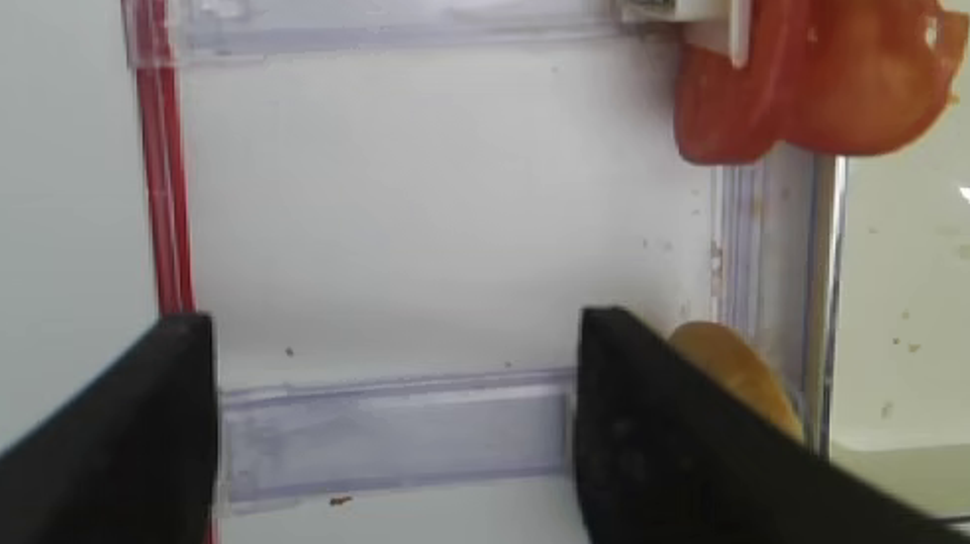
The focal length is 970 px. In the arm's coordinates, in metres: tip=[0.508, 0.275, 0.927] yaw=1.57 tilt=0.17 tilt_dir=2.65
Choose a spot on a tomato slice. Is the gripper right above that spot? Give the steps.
Tomato slice: pixel (731, 111)
Where the gripper would land: (347, 130)
Offset right in the image ≈ 0.090 m
Offset up in the image ≈ 0.012 m
Image right, in the arm's axes = (cos(yaw), sin(yaw)) = (cos(1.57), sin(1.57)) = (0.001, 1.000)
Image up, in the arm's axes = (-sin(yaw), cos(yaw)) = (-1.000, 0.001)
Move = offset right * image right + offset up * image up = 0.090 * (0.001, 1.000) + 0.012 * (-1.000, 0.001) = (-0.012, 0.090) m
Goal = tip + move = (0.508, 0.275) + (-0.012, 0.090) = (0.496, 0.365) m
Length of the move = sqrt((-0.012)^2 + 0.090^2) = 0.091 m
Lined up (within 0.02 m)? 0.091 >= 0.02, so no
